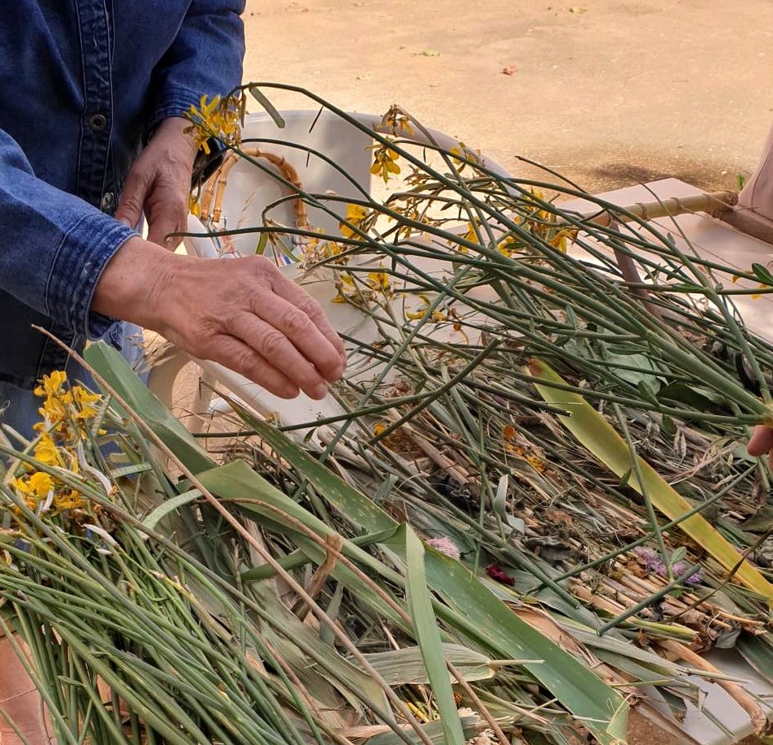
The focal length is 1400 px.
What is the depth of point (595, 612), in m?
0.970
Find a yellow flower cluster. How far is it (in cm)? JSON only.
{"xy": [58, 445], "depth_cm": 94.6}
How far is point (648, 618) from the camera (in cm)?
96.6
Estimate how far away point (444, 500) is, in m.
1.022
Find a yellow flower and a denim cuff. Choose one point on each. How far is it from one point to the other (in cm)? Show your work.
Yellow flower: at (216, 120), depth ≈ 102.5 cm
Denim cuff: at (84, 272), depth ≈ 100.9 cm
Offset in the image plane ≈ 14.7 cm
Depth offset = 102.5 - 100.9 = 1.6 cm
Total distance = √(offset in the image plane² + depth offset²) = √(14.7² + 1.6²) = 14.8 cm
